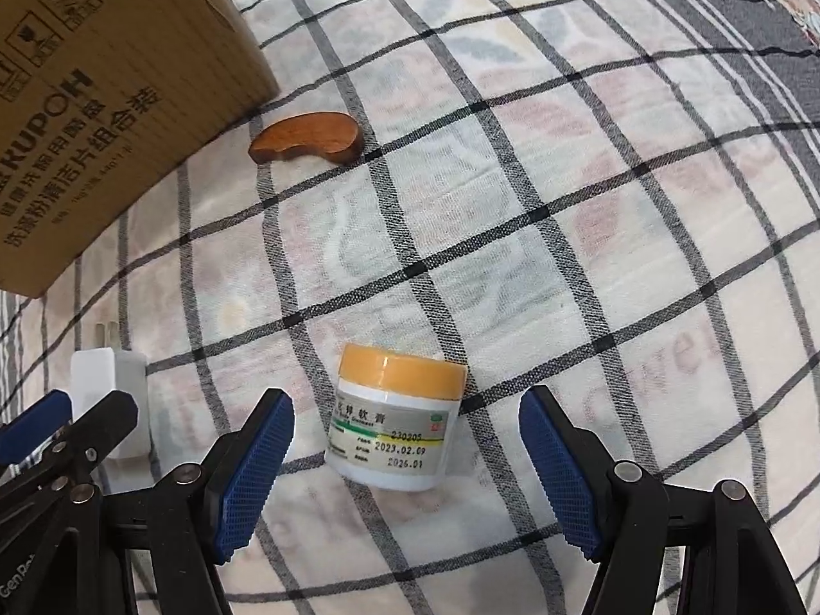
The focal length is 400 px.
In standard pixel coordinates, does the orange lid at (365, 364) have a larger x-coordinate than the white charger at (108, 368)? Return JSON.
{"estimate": "yes"}
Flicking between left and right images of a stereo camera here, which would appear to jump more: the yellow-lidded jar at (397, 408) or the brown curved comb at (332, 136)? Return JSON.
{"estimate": "the yellow-lidded jar"}
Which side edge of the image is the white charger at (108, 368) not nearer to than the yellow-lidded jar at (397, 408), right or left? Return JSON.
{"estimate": "right"}
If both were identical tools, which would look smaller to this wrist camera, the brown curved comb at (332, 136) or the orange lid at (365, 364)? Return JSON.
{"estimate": "the brown curved comb"}
